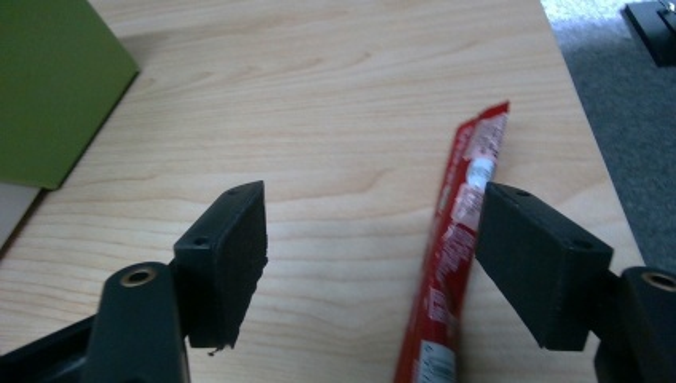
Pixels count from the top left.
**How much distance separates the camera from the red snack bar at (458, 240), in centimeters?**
12.1 centimeters

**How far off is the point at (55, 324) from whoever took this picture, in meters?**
0.156 meters

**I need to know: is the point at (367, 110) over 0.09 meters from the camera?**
Yes

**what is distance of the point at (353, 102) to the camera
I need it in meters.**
0.201 meters

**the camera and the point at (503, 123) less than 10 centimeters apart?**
No

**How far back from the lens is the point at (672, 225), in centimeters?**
68.7 centimeters

